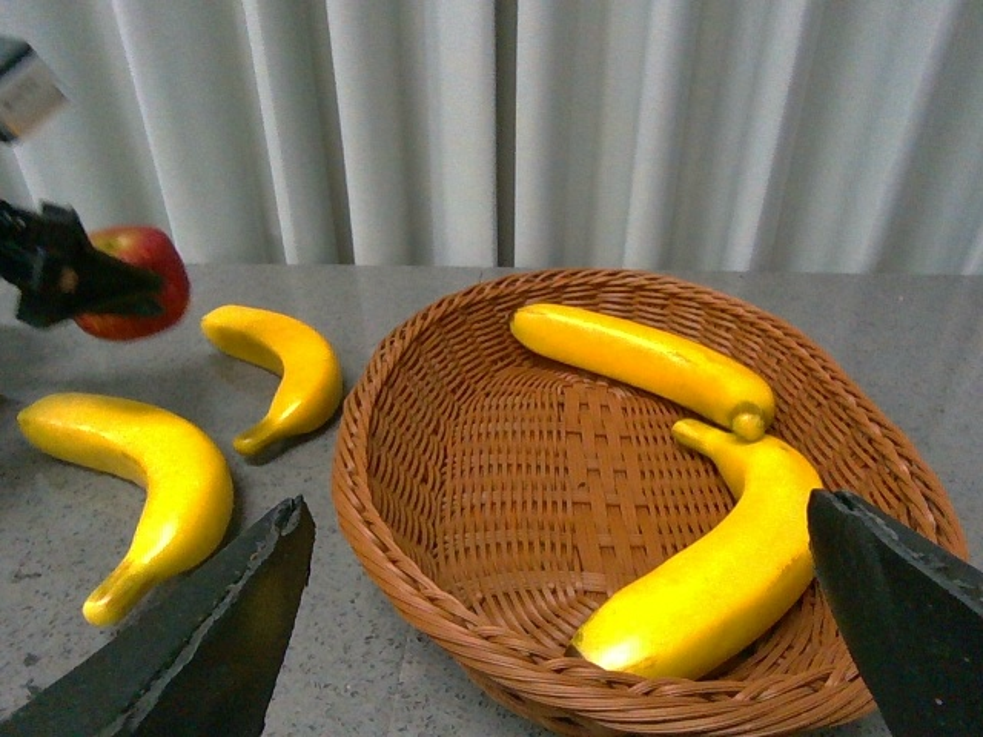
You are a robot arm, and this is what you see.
the curved banana @ 653,360 physical width: 38 millimetres.
est. length of the curved banana @ 653,360: 169 millimetres.
sensor-to-curved banana @ 653,360 distance: 373 millimetres.
the apple @ 145,246 distance from lens: 355 millimetres.
